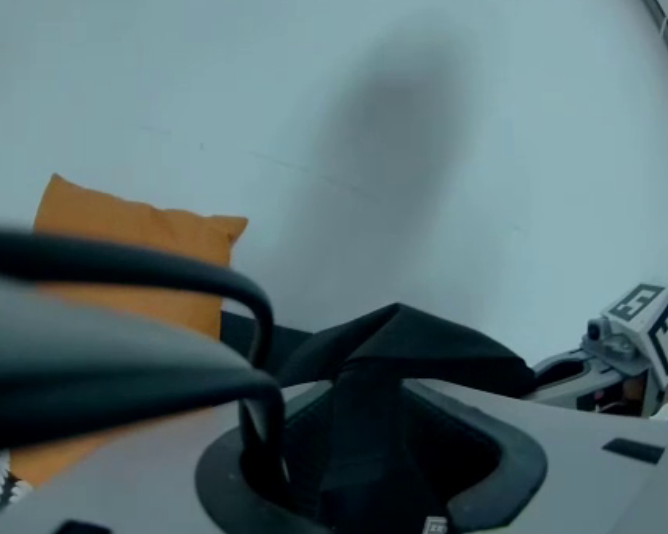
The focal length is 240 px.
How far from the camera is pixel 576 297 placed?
52.0cm

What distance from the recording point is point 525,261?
0.47 meters

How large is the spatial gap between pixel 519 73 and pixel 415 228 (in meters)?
0.45

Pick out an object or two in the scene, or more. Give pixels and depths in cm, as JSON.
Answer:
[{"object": "wall", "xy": [401, 132], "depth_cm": 38.2}]

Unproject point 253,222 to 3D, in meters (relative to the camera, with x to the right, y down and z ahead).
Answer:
(-0.140, -0.078, 0.406)

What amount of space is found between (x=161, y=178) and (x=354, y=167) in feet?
1.10

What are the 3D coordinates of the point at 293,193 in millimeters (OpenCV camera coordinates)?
(-71, -125, 398)

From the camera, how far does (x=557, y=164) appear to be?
408 mm

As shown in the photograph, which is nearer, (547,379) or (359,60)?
(547,379)

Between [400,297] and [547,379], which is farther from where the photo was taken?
[400,297]

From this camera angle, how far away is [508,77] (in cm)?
34.9

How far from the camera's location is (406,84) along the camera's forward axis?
354mm

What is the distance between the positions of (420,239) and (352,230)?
0.14 meters

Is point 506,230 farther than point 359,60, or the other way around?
point 506,230

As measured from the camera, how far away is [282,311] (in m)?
0.46

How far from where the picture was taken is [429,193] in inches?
16.43

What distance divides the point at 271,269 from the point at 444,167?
0.38 metres

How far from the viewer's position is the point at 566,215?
448mm
